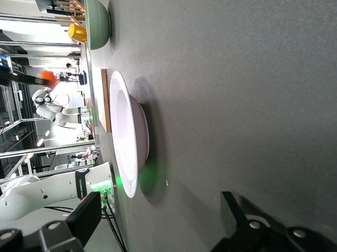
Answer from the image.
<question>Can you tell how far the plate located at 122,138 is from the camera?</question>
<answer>approximately 0.422 m</answer>
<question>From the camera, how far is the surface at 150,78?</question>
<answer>approximately 0.285 m</answer>
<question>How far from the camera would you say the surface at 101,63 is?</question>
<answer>approximately 0.785 m</answer>
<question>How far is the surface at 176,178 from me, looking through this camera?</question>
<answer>approximately 0.241 m</answer>
